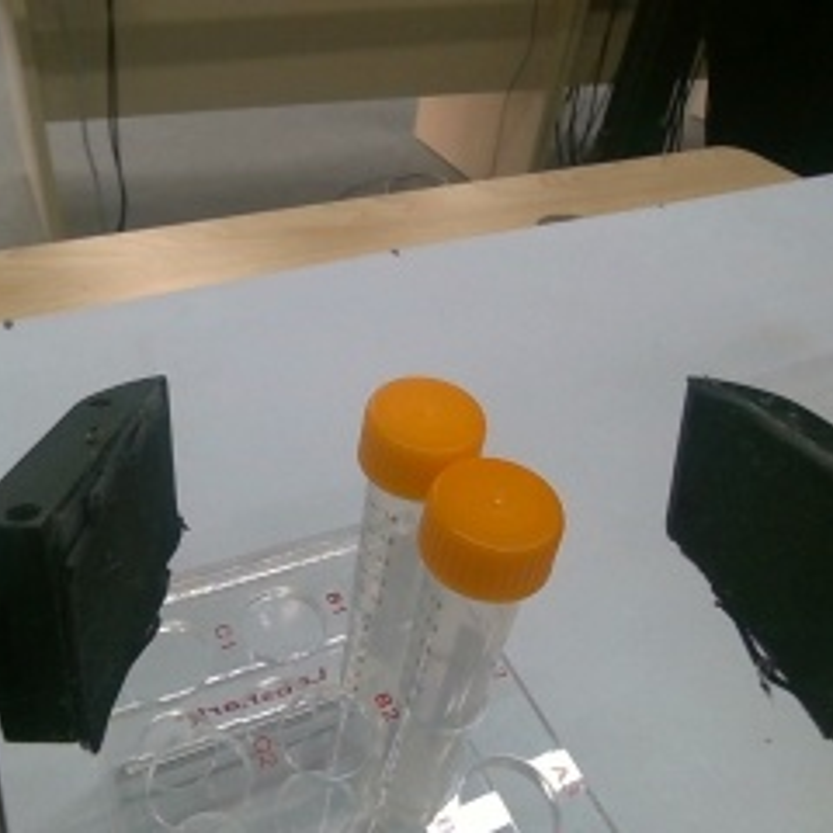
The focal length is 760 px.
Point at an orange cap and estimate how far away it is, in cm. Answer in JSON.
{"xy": [491, 522], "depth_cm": 11.0}
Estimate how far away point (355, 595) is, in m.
0.153
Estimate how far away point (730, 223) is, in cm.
47.9
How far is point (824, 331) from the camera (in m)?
0.389
